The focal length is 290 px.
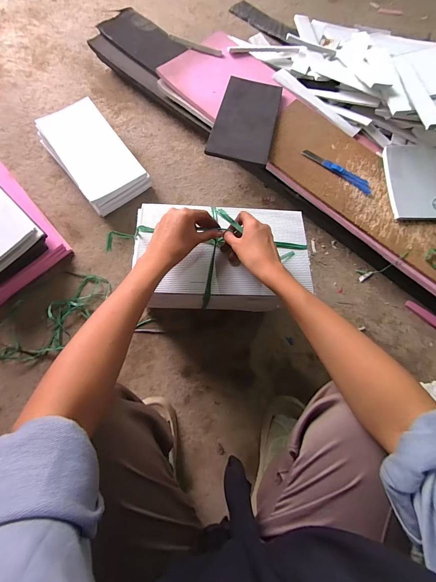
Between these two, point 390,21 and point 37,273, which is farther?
point 390,21

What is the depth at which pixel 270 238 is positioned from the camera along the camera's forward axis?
415mm

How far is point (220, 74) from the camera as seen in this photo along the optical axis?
0.741 m

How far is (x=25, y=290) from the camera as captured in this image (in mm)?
649

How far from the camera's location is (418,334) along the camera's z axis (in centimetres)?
76.4

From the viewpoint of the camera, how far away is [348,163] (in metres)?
0.726

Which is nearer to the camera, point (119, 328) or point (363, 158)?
point (119, 328)

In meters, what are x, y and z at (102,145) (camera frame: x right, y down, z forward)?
(-0.293, -0.367, 0.669)

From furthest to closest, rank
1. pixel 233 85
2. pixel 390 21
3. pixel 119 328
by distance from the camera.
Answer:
pixel 390 21, pixel 233 85, pixel 119 328

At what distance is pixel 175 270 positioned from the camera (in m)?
0.465

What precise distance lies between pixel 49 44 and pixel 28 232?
73.5 cm

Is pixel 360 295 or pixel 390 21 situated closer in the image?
pixel 360 295

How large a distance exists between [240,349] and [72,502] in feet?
1.701

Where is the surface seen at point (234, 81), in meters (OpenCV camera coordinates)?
(0.047, -0.582, 0.723)

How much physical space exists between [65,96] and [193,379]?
2.874 ft

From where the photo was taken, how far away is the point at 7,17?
2.652 feet

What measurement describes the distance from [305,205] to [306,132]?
195 mm

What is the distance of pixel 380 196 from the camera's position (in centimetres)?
71.1

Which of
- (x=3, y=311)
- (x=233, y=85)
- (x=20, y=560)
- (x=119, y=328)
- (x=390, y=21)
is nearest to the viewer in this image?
(x=20, y=560)

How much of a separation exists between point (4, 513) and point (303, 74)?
3.301 ft

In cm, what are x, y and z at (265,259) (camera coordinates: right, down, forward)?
(6.3, -4.5, 39.2)

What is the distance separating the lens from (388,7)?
0.969 meters

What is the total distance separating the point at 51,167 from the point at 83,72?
35.2 cm
